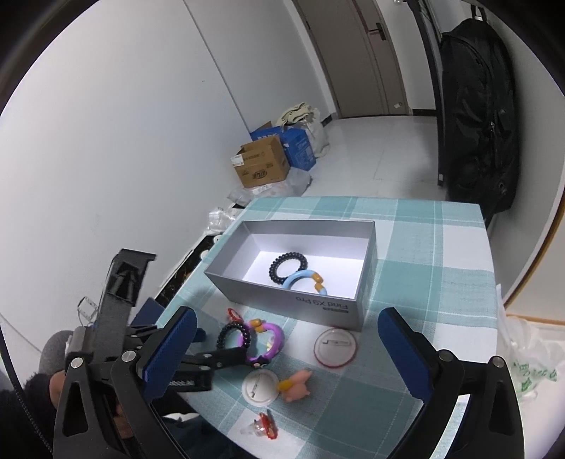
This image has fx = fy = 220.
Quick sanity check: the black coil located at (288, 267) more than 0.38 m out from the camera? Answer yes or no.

No.

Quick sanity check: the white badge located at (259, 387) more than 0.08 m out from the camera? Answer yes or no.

Yes.

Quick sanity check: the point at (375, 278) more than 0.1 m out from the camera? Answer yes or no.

Yes.

